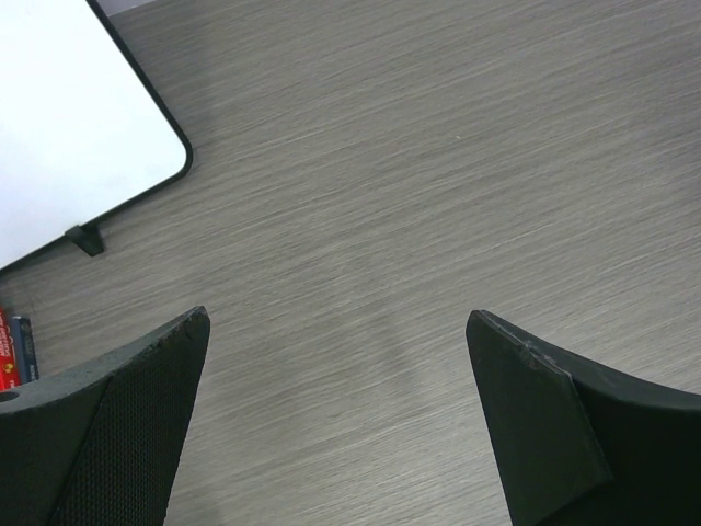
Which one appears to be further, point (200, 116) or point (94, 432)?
point (200, 116)

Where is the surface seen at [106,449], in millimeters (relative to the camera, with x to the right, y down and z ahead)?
(-49, 37, 85)

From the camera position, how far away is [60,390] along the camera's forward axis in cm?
8.0

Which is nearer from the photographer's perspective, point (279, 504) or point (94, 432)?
point (94, 432)

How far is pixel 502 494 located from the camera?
31.1cm

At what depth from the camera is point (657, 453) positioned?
0.202 ft

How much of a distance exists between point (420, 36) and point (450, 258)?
22.3 cm

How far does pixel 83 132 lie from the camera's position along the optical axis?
12.78 inches

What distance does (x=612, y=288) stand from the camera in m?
0.342

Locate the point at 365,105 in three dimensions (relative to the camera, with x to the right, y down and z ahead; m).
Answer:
(0.013, -0.148, 0.399)

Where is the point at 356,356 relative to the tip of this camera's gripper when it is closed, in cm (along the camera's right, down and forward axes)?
(0.7, 5.4, 19.3)

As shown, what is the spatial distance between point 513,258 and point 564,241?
4.5cm

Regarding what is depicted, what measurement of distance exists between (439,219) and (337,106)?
5.68 inches

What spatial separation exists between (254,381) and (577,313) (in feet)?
0.861

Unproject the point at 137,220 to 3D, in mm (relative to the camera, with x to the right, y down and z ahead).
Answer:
(-193, -40, 385)

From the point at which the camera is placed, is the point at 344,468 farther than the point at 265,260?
No

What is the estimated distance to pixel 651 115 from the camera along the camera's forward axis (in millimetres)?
377

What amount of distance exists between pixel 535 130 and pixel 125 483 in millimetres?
395

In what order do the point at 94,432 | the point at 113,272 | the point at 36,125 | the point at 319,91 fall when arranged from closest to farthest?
the point at 94,432 < the point at 36,125 < the point at 113,272 < the point at 319,91

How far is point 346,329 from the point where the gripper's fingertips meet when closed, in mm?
202

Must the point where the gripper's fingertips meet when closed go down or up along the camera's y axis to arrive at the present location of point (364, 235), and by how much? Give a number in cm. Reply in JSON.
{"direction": "up", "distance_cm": 4.4}

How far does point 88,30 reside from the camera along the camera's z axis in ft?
0.962

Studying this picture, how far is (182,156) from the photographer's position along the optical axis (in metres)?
0.363

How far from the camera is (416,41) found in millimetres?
413

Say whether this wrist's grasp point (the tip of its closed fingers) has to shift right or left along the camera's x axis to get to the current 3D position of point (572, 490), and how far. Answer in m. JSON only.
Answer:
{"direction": "right", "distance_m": 0.047}

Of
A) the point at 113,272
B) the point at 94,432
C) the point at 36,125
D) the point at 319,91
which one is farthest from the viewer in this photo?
the point at 319,91

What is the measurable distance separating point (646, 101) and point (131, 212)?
1.555ft
